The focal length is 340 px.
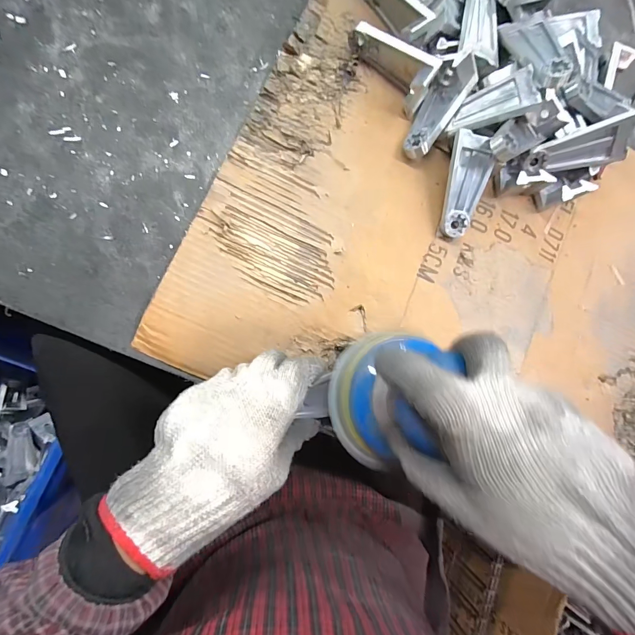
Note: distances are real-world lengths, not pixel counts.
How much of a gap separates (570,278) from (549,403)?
0.231 m

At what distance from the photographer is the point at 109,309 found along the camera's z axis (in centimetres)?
29.1

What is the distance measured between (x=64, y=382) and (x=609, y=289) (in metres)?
0.570

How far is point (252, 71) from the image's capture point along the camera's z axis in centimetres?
33.1

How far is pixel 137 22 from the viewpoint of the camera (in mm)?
317

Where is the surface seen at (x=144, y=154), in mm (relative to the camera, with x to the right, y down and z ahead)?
(-158, -148, 307)

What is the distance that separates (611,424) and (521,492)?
0.275 m

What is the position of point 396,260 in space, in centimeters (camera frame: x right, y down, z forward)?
(7.8, -5.6, 33.4)

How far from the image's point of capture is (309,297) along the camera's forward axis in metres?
0.315

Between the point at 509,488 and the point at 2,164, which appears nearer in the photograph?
the point at 509,488

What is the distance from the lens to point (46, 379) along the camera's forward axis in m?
0.322

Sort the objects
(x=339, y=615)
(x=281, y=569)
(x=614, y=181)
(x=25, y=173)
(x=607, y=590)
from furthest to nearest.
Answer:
(x=614, y=181)
(x=25, y=173)
(x=281, y=569)
(x=339, y=615)
(x=607, y=590)

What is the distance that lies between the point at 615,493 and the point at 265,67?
1.398ft

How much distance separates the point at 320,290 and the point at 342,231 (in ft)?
0.201

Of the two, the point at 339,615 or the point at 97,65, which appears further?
the point at 97,65

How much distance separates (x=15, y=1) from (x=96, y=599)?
477 millimetres

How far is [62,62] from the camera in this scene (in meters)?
0.304

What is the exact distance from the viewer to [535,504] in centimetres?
17.6

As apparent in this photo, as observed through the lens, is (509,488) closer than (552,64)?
Yes

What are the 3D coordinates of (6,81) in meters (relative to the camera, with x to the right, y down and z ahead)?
(-0.273, -0.206, 0.296)

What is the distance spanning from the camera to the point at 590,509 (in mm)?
171

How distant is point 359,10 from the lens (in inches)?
13.66

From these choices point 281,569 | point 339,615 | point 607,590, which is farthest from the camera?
point 281,569
